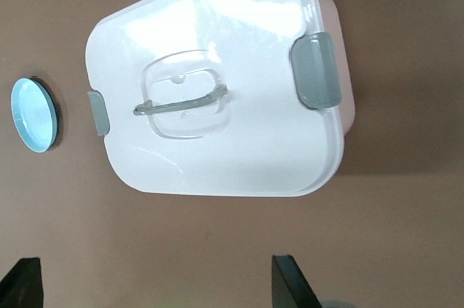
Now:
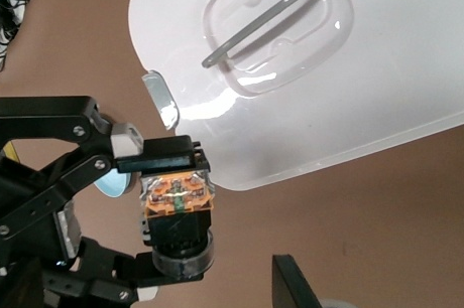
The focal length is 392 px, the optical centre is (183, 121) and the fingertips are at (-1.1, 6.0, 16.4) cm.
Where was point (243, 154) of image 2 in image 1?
[148, 170]
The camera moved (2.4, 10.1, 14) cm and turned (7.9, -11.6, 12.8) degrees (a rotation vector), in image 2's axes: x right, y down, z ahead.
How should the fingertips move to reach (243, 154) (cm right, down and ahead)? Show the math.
Match in image 1: (148, 170)
Lens distortion: small
With the camera's turn undone = (148, 170) rotated by (-7.9, 11.6, -12.8) degrees = (246, 224)
Disparity in y = 224 - 154 = 70 px
Pixels from centre = 224 - 121 = 103 px
Depth = (focal length * move down - pixels from centre * move ahead) / disparity = (392 * 10.1 - 103 * 14) / 70 = (3959.2 - 1442) / 70 = 2517.2 / 70 = 36.0 cm
Right of the camera = (x - centre x) * depth / focal length = (243 - 183) * 36.0 / 392 = 5.5 cm
Down from the camera = (y - centre y) * depth / focal length = (154 - 121) * 36.0 / 392 = 3.0 cm
Offset = (right, down, depth) - fingertips = (5.5, 3.0, 36.0) - (-1.1, 6.0, 16.4) = (6.6, -3.0, 19.6) cm
Would the fingertips close on that exact spot? no
